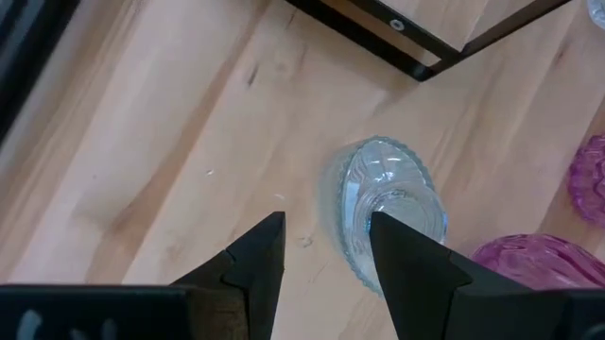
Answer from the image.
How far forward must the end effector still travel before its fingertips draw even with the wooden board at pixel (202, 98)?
approximately 9 cm
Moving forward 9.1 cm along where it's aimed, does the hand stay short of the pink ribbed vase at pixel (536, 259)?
no
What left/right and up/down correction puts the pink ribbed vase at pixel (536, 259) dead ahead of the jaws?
right by 11 cm, then down by 4 cm
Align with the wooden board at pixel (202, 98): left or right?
left
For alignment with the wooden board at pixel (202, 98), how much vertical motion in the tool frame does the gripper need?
up by 3 cm
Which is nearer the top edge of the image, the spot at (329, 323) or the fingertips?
the fingertips
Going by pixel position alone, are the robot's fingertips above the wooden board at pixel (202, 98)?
no
